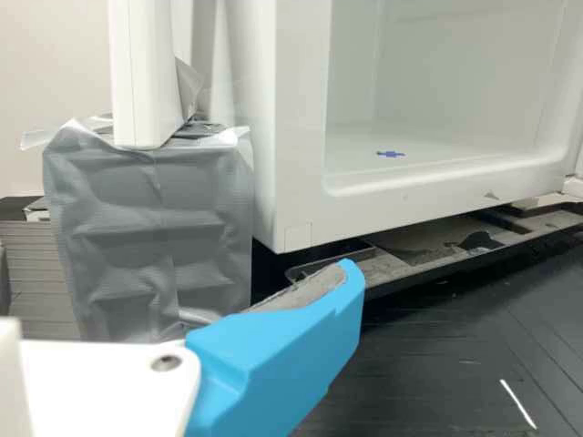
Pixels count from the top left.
Of the two, pixel (386, 237) and pixel (107, 316), the one nearest the camera is pixel (107, 316).
Pixel (446, 383) sits 8.3 inches from the camera.
Comparing pixel (107, 132) with pixel (472, 64), the nearer to the camera is pixel (107, 132).
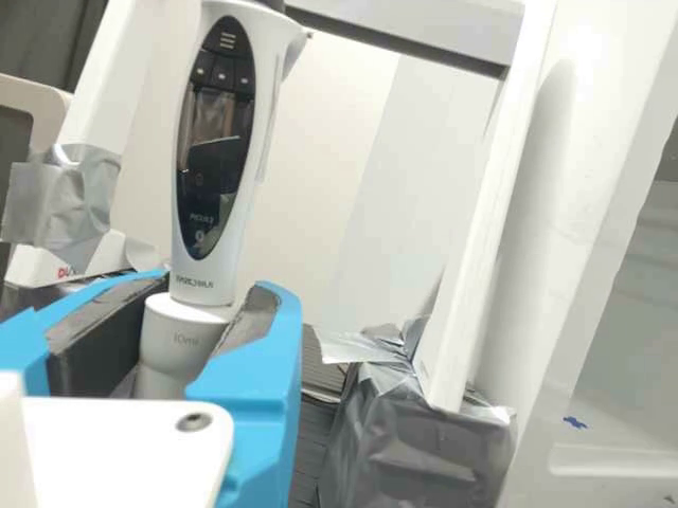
Of the two, pixel (492, 158) and pixel (93, 20), the one nearest the camera is pixel (492, 158).
Pixel (87, 127) sits 11.9 inches from the camera.
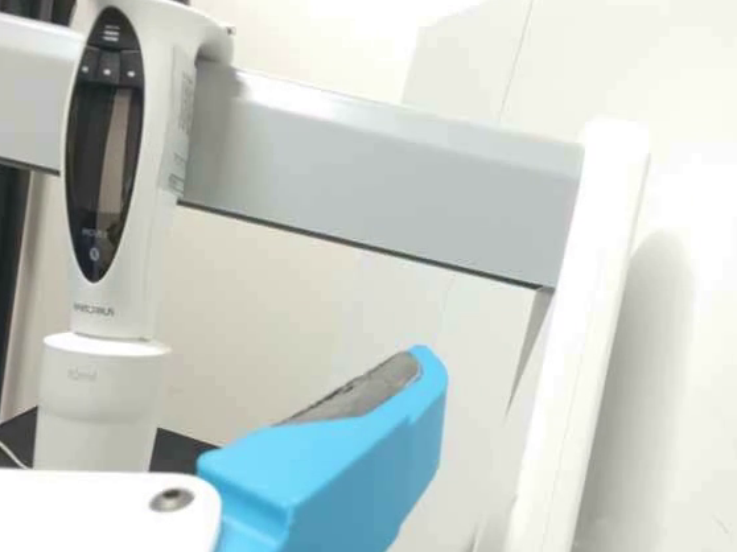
Of the two, pixel (596, 12) and pixel (246, 188), the one nearest the camera is pixel (246, 188).
Pixel (222, 270) sits 41.3 inches from the camera.
